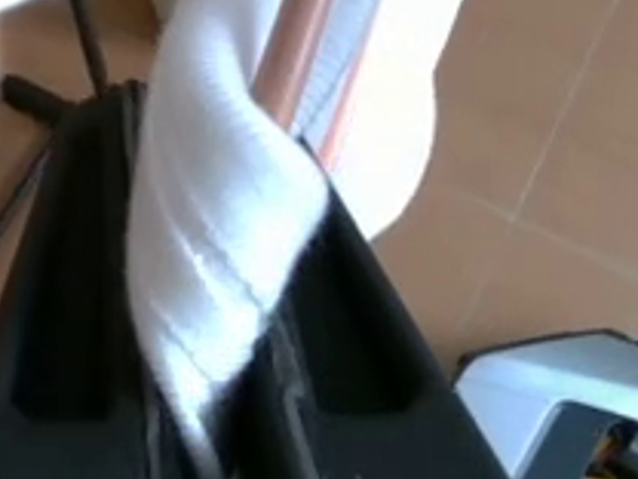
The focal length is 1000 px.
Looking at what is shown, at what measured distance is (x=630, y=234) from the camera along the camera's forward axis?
1422 mm

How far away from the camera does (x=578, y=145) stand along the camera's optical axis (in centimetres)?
146.2

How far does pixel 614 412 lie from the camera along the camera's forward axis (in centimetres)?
112.1

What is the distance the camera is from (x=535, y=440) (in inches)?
44.32

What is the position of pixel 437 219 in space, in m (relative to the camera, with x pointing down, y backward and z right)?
(-0.030, -1.416, 0.150)

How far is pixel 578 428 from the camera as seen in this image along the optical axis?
3.759ft

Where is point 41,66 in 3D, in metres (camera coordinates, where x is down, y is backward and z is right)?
(-0.258, -1.429, -0.413)

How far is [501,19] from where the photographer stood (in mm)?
1524

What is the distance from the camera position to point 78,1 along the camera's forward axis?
100.6cm

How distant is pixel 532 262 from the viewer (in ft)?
4.604

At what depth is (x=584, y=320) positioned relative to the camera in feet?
4.523
